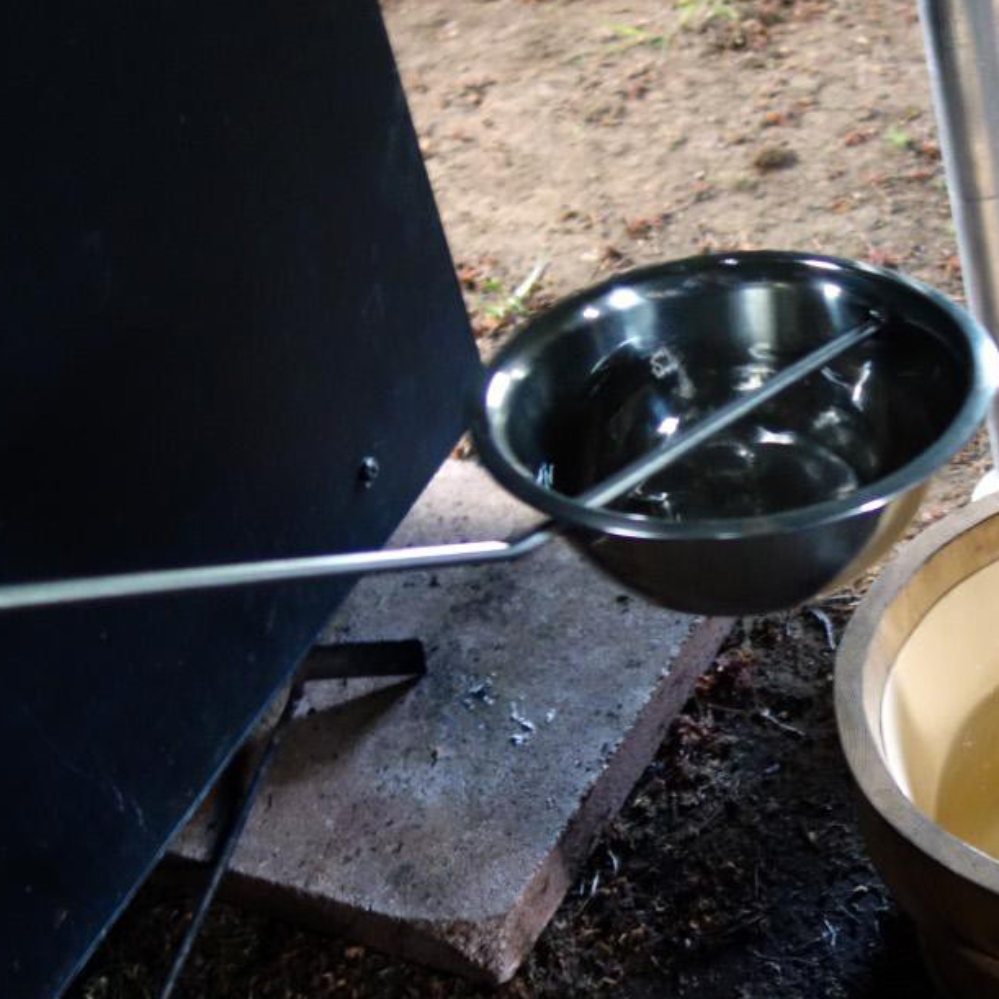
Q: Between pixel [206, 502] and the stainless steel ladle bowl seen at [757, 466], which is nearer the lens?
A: the stainless steel ladle bowl seen at [757, 466]
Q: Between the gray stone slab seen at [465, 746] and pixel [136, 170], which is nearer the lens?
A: pixel [136, 170]
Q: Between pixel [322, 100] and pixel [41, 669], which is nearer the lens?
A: pixel [41, 669]
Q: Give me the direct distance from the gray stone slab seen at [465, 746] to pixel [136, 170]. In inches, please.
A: around 13.1 inches
